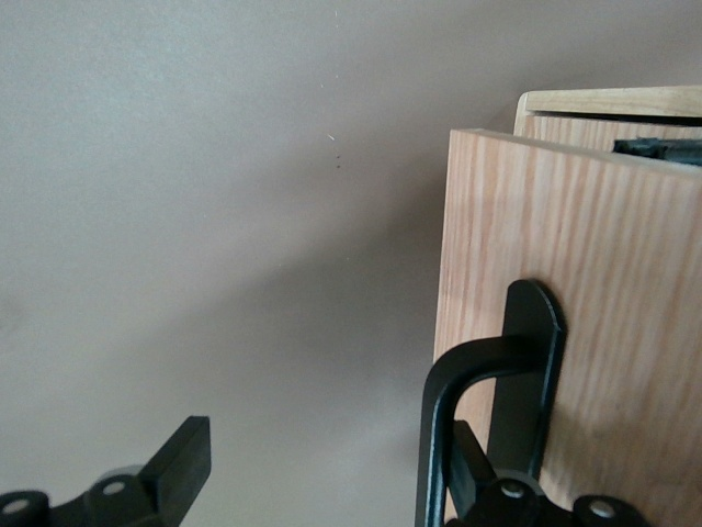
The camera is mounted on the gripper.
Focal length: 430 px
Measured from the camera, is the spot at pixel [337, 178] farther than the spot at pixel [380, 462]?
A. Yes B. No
B
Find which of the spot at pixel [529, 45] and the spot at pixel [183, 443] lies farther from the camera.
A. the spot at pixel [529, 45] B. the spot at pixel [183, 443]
A
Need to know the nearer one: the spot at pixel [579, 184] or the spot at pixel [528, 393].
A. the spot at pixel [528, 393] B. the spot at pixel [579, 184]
B
